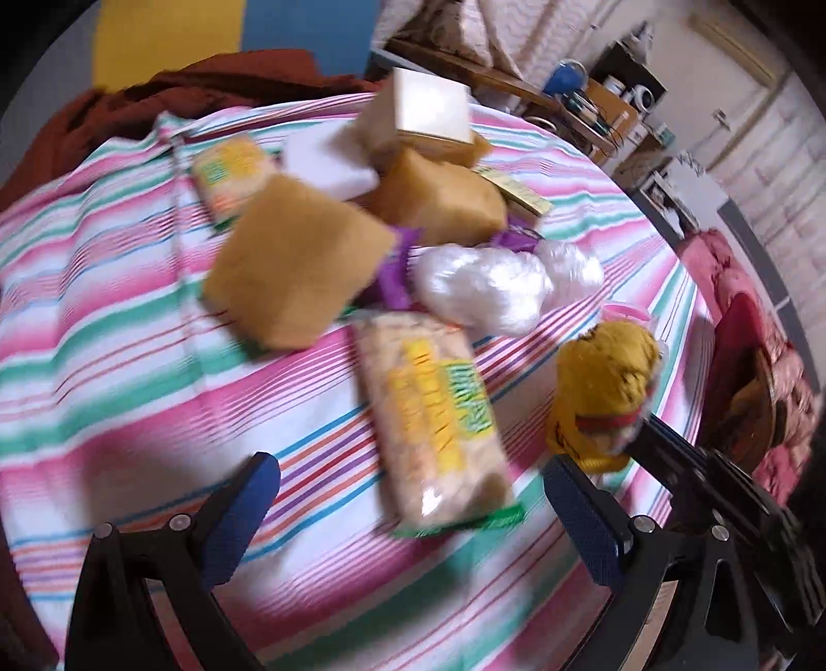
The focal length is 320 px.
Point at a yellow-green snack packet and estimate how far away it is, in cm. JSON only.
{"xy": [429, 413], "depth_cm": 12.7}
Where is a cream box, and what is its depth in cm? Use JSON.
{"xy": [429, 109], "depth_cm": 14.8}
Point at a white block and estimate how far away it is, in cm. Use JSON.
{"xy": [331, 160], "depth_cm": 18.1}
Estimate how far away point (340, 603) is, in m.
0.10
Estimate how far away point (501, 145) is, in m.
0.35
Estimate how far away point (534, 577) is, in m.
0.12
